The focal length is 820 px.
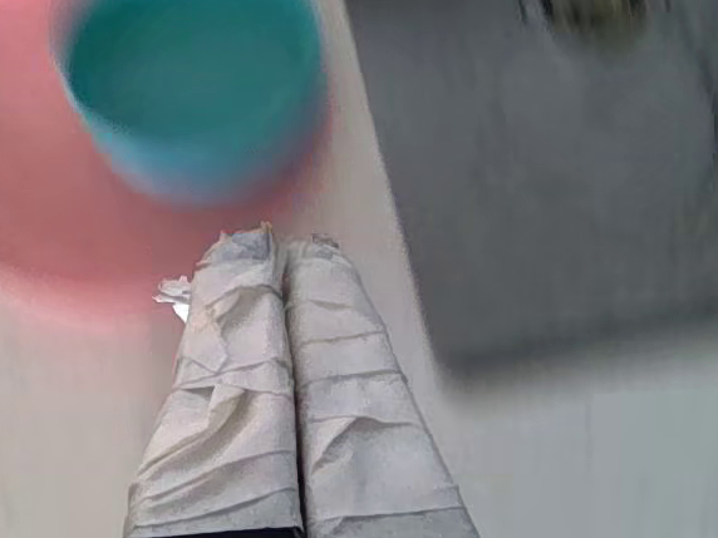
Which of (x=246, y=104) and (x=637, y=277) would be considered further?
(x=637, y=277)

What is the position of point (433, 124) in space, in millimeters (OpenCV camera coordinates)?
(54, -111, 653)

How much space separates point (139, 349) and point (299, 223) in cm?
9.6

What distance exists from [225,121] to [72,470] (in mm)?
176

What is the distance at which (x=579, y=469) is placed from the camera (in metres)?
0.388

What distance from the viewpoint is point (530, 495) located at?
382mm

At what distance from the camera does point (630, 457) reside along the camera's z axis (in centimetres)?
39.4

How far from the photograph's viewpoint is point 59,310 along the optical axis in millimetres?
364

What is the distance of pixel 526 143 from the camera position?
0.662 m

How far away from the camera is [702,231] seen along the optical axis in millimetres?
670

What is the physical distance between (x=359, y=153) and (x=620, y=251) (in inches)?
12.61

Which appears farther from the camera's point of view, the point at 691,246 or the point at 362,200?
the point at 691,246

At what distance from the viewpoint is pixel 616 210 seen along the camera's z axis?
663 mm

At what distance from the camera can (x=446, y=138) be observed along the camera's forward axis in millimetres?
653

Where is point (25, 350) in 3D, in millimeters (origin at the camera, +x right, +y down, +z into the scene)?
(-156, 38, 358)

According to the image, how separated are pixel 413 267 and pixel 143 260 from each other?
0.422 ft

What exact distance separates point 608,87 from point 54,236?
47.8 centimetres

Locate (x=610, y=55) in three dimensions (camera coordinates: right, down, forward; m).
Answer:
(0.191, -0.167, 0.689)

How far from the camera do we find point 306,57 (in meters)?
0.364

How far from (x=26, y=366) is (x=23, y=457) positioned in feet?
0.138
